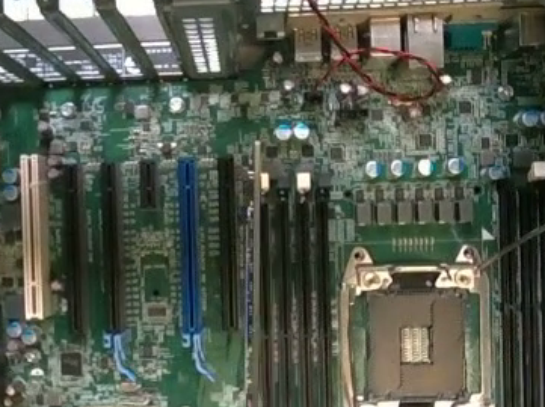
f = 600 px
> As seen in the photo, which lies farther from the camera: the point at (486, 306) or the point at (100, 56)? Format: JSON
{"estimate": "point at (486, 306)"}
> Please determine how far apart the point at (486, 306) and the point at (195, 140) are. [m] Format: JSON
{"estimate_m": 0.176}
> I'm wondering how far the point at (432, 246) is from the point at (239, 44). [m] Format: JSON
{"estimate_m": 0.145}
